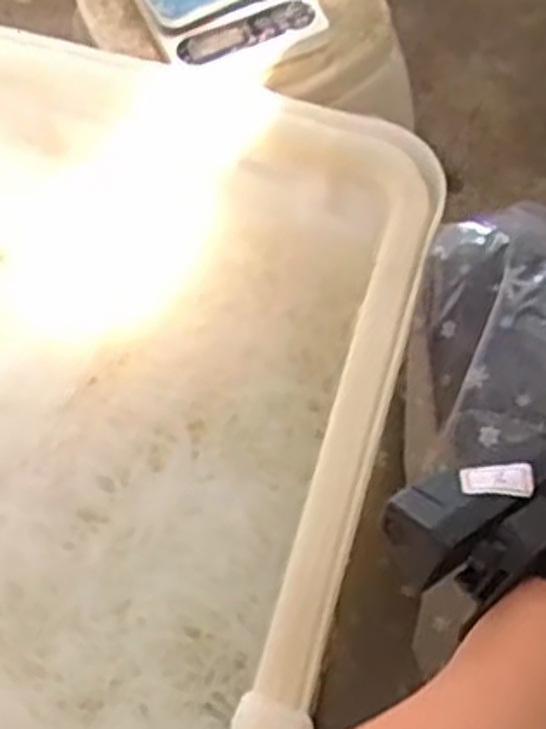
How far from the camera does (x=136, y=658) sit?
1.757 ft

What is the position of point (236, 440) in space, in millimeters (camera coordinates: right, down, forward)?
(-21, 45, 595)

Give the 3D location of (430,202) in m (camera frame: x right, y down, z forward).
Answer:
(0.088, -0.088, 0.574)

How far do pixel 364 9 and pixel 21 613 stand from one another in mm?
582

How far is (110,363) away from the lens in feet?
2.039

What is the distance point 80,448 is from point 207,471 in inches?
3.13

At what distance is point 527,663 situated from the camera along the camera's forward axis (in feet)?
1.015

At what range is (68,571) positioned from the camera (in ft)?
1.854

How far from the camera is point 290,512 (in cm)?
56.9

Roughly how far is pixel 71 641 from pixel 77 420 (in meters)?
0.135

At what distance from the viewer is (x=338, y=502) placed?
1.600ft

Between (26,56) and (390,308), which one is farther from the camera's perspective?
(26,56)

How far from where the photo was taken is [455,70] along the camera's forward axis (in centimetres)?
117.5

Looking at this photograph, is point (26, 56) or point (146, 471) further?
point (26, 56)

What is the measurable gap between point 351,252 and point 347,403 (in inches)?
5.96

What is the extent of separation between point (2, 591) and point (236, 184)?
0.940 ft

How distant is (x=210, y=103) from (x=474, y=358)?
0.766ft

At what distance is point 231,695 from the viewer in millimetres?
528

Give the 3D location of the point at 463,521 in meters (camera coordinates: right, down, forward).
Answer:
(0.064, 0.053, 0.333)

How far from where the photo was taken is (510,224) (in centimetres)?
54.6
